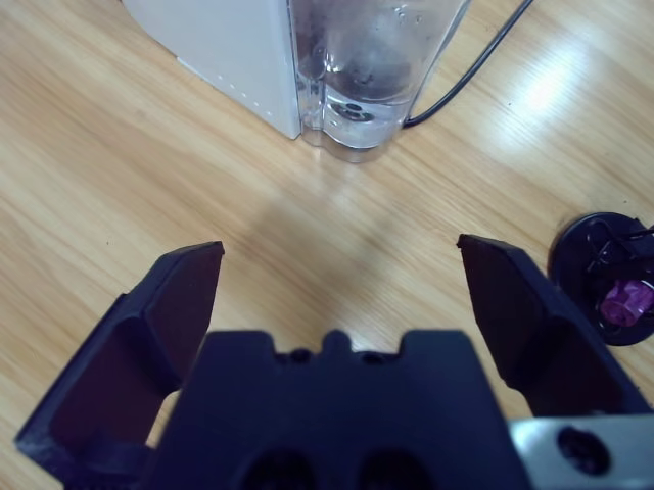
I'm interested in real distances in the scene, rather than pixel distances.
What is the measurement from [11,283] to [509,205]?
40.2cm

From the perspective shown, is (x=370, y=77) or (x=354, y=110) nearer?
(x=370, y=77)

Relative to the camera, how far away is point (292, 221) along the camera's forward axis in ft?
0.80

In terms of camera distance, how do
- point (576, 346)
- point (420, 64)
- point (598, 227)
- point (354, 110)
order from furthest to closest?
point (598, 227) → point (354, 110) → point (420, 64) → point (576, 346)

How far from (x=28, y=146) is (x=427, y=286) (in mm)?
346

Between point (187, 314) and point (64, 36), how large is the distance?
0.34m

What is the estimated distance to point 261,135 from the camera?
0.25 metres

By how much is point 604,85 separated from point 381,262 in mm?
280

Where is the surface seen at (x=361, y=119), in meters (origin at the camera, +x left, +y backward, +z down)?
(-0.017, -0.200, -0.092)

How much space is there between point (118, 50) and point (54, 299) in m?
0.22

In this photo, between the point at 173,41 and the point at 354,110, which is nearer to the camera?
the point at 354,110

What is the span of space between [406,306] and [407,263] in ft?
0.11

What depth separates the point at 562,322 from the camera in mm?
71

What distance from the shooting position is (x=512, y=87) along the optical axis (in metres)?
0.27

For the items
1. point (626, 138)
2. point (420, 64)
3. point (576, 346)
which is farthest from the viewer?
point (626, 138)

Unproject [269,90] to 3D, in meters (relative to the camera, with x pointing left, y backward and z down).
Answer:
(0.045, -0.204, -0.114)

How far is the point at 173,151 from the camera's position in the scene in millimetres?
247

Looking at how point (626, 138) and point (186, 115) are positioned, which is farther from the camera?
point (626, 138)

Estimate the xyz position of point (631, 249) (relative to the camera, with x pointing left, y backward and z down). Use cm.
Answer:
(-24.7, -24.8, -0.8)

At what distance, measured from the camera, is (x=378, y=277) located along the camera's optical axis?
0.795ft

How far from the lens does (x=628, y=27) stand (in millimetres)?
293

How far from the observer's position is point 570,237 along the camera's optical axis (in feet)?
0.81

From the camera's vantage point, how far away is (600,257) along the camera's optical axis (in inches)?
9.63
